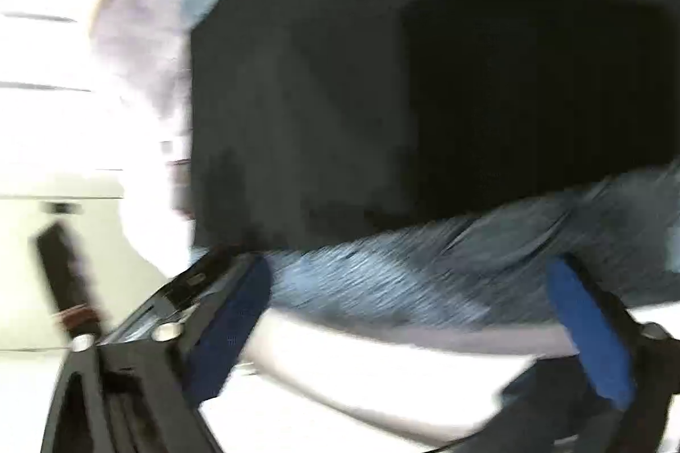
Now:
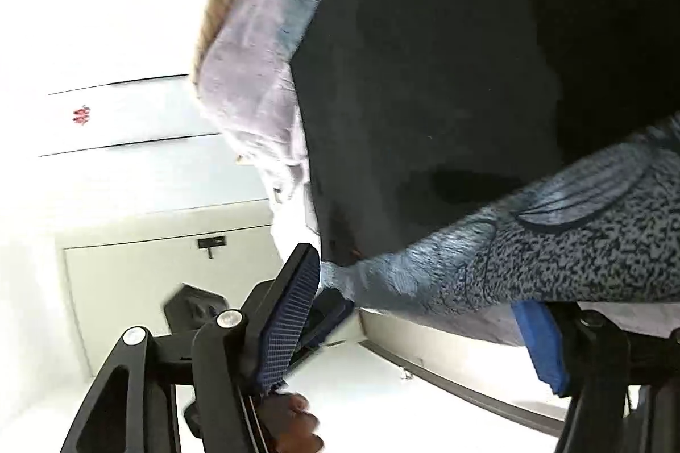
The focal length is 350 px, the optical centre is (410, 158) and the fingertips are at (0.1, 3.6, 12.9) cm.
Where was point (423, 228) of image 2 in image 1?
[320, 236]
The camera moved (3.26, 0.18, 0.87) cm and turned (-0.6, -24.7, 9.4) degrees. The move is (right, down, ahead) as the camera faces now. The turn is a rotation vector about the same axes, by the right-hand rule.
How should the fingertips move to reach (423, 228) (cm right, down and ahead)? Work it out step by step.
Same point in image 1: (320, 236)
Lens distortion: small
Corrected for the turn = (320, 236) rotated by (0.6, 24.7, -9.4) degrees = (486, 233)
Parallax in x = 486 - 423 = 63 px
Pixels from centre = 486 - 410 = 76 px
Depth = (focal length · move right - pixels from centre · move ahead) / parallax = (350 · 3.26 - 76 · 0.87) / 63 = (1141 - 66.12) / 63 = 1074.88 / 63 = 17.1 cm
Right of the camera = (x - centre x) · depth / focal length = (423 - 410) · 17.1 / 350 = 0.6 cm
Down from the camera = (y - centre y) · depth / focal length = (228 - 158) · 17.1 / 350 = 3.4 cm
Offset = (right, down, depth) - fingertips = (0.6, 3.4, 17.1) - (0.1, 3.6, 12.9) = (0.5, -0.2, 4.2) cm
Between the fingers? no
